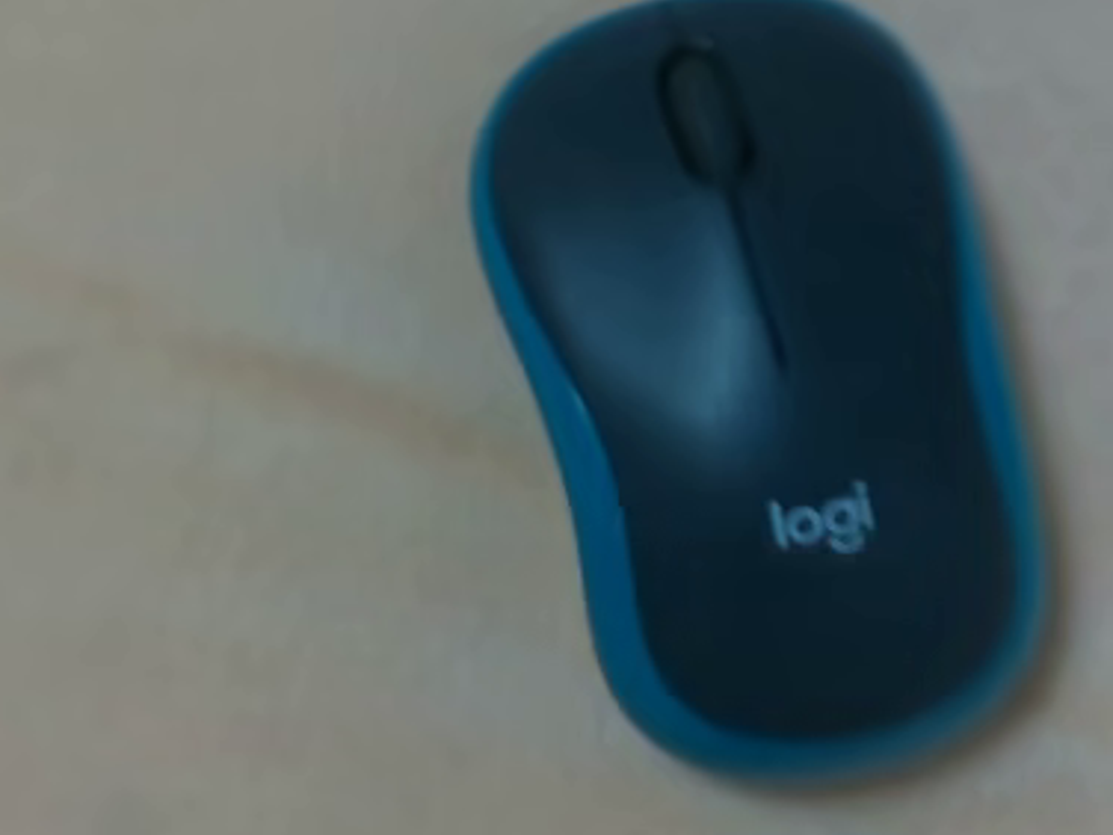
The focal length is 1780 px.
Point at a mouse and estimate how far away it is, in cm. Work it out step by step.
Location: (732, 229)
Edge pixels: (551, 449), (995, 319)
Size in the image = √((995 - 551)² + (449 - 319)²) = 463 px
True size ≈ 5.2 cm
Distance from the camera = focal length · true size / size in the image = 1780 · 5.2 / 463 = 20.0 cm
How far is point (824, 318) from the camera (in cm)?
19.2
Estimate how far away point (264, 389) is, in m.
0.226
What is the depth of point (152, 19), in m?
0.227
